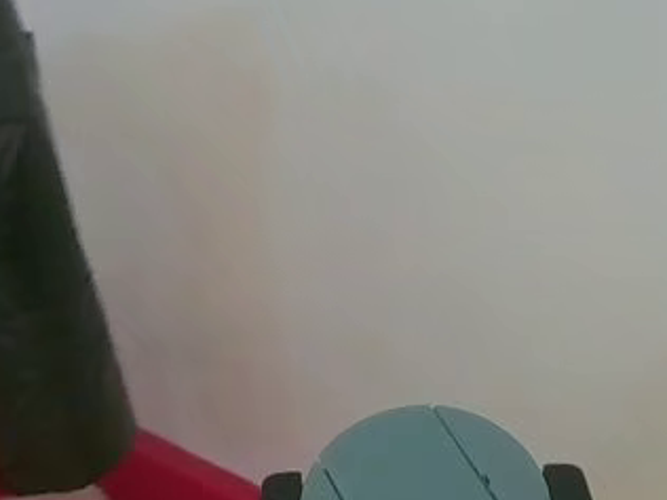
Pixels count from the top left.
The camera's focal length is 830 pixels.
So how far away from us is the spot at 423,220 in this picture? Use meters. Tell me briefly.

About 0.334 m from the camera.

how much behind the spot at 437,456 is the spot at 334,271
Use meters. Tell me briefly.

Roughly 0.205 m farther from the camera.

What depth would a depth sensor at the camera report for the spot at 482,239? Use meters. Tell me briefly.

I'd say 0.322 m.

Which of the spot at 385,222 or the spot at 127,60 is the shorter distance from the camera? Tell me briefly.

The spot at 385,222, by the look of it.

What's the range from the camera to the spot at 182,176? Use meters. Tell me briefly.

Looks like 0.402 m.

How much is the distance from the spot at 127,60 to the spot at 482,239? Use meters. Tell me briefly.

It's about 0.193 m.

